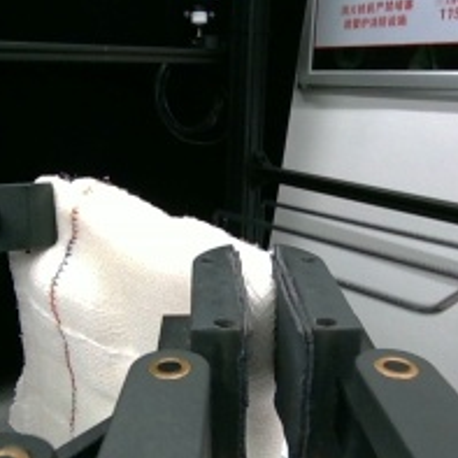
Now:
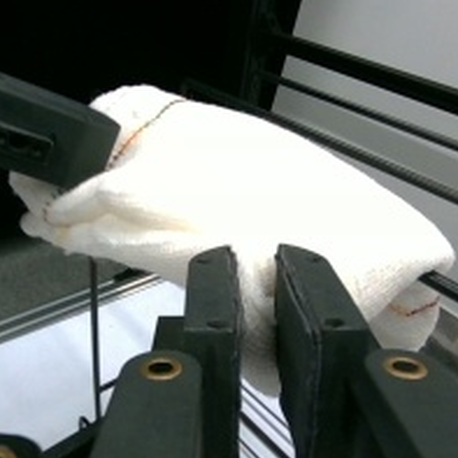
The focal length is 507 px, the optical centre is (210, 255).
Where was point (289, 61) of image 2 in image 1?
[282, 189]
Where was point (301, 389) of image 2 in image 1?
on the gripper
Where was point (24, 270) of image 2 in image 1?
hidden
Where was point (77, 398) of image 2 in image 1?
out of view
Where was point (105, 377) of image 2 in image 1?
out of view
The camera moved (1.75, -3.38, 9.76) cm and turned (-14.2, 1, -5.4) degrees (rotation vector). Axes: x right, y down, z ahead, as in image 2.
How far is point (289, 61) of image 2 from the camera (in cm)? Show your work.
Match in image 1: (282, 189)
Lens distortion: small
Corrected for the turn = (282, 189) rotated by (14.2, -1, 5.4) degrees = (290, 62)
Shift in x = 290 - 289 = 1 px, too small to triangulate
Depth by eye: about 159.4 cm
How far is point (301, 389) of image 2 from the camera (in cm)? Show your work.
Match in image 1: it moves with the camera, so can't triangulate
Depth by eye: about 8.0 cm
